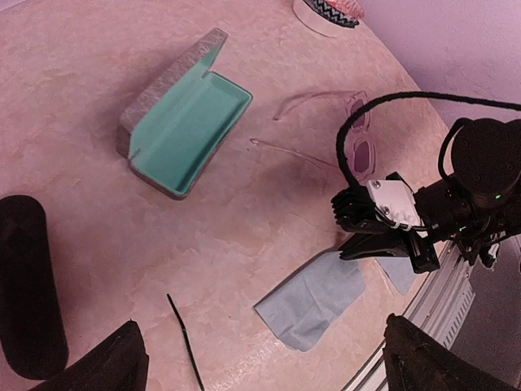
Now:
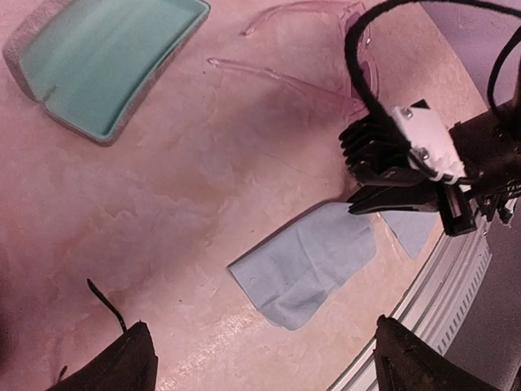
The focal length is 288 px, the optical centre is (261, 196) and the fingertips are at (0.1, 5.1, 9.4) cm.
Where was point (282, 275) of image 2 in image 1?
[294, 310]
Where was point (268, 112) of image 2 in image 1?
[294, 181]
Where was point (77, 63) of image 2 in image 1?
[155, 133]
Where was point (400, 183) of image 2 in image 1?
[373, 232]
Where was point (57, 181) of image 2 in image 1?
[138, 221]
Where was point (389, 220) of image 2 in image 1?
[383, 264]
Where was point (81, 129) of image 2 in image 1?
[162, 184]
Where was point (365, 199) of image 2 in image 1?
[352, 246]
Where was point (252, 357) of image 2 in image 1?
[280, 363]
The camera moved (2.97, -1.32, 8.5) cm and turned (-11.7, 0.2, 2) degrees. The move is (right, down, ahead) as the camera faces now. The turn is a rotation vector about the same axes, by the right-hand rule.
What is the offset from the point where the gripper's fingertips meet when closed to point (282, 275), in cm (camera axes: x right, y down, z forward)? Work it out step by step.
In image 1: (294, 310)
Lens distortion: too large to triangulate
Estimated depth ≈ 22.3 cm
Right of the camera ≈ 1.7 cm
Down from the camera ≈ 6.3 cm
Offset = (right, down, depth) - fingertips = (1.7, 6.3, 22.3) - (0.1, 5.1, 9.4) = (1.6, 1.2, 12.9) cm
Would closing now pinch that exact spot? no
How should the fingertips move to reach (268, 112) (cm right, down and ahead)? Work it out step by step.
In image 1: (294, 181)
Lens distortion: small
Without the rotation = (294, 181) rotated by (11.7, -0.2, -2) degrees = (292, 119)
Disparity in x = 292 - 268 = 24 px
Pixels from centre = 292 - 261 = 31 px
Depth = (focal length × move right - pixels from centre × move ahead) / disparity = (288 × 2.97 - 31 × 8.5) / 24 = (855.36 - 263.5) / 24 = 591.86 / 24 = 24.7 cm
Right of the camera ≈ 0.6 cm
Down from the camera ≈ -7.4 cm
Offset = (right, down, depth) - fingertips = (0.6, -7.4, 24.7) - (0.1, 5.1, 9.4) = (0.5, -12.5, 15.3) cm
Would closing now pinch that exact spot? no
